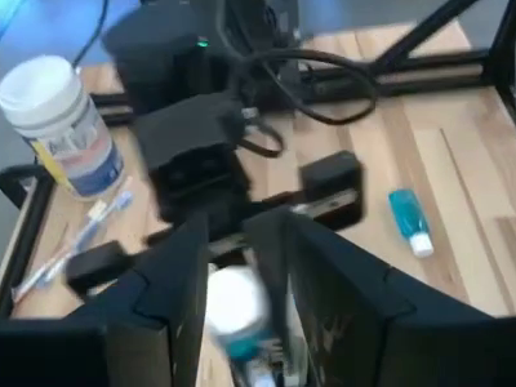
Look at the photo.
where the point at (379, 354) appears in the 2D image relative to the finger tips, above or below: below
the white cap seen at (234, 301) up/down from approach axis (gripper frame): 83 mm down
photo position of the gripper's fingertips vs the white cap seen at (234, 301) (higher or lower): higher
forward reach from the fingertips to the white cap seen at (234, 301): 76 mm
